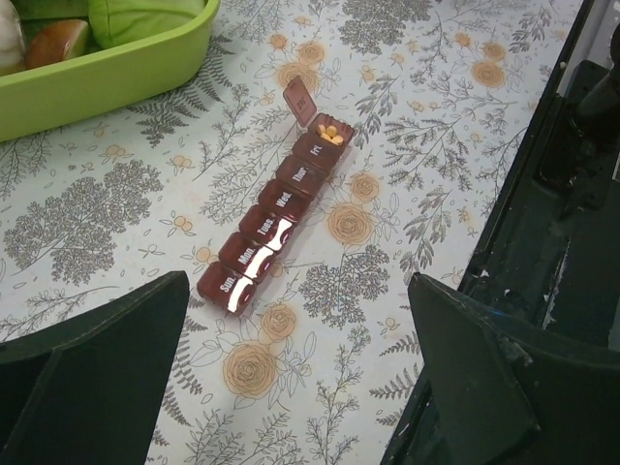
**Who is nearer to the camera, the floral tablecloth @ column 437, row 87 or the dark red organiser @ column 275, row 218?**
dark red organiser

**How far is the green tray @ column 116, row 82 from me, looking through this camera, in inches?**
12.3

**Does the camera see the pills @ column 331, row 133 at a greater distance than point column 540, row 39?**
No.

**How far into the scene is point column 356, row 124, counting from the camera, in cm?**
38.1

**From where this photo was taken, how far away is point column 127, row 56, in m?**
0.289

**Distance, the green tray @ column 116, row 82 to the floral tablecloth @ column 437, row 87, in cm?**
32.0

